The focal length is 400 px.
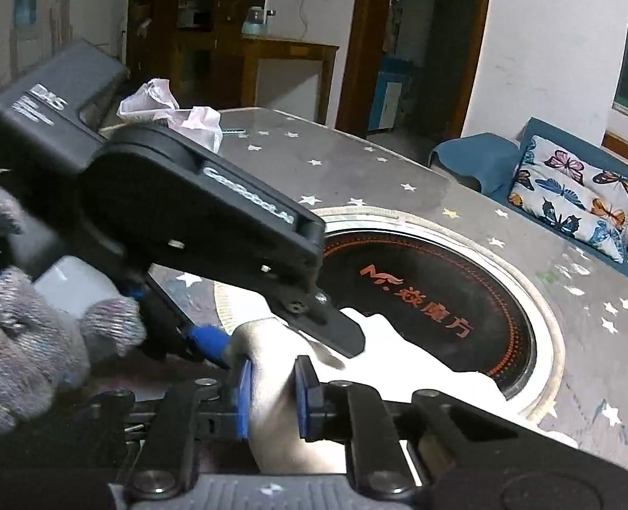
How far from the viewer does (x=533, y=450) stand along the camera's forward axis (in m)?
0.060

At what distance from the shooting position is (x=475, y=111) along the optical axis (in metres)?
2.007

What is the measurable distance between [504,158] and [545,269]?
4.047 ft

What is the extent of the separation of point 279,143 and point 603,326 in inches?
21.16

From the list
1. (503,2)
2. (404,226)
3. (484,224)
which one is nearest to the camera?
(404,226)

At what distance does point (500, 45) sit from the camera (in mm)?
1770

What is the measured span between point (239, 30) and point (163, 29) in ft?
4.602

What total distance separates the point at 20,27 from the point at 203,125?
413.6 cm

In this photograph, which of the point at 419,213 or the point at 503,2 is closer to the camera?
the point at 419,213

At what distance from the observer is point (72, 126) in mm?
121

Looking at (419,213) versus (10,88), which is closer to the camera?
(10,88)

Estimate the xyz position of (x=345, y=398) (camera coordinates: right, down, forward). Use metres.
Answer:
(0.008, 0.035, 0.094)

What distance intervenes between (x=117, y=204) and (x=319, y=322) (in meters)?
0.094

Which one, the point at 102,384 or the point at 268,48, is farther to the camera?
the point at 268,48

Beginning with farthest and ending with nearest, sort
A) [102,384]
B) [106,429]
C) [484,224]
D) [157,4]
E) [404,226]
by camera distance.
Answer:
[157,4], [484,224], [404,226], [102,384], [106,429]

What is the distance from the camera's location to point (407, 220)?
0.471 metres

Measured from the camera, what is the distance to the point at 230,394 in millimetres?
98

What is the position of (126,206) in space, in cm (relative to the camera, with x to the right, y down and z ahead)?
(-6.4, -1.7, 12.7)

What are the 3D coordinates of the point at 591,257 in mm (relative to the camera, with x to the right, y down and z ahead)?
(414, 1, 491)

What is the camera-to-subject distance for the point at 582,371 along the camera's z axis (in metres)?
0.285

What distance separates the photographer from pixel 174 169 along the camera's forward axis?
0.384ft

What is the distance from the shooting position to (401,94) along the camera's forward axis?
3.461 meters

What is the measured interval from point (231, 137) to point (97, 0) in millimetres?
4005
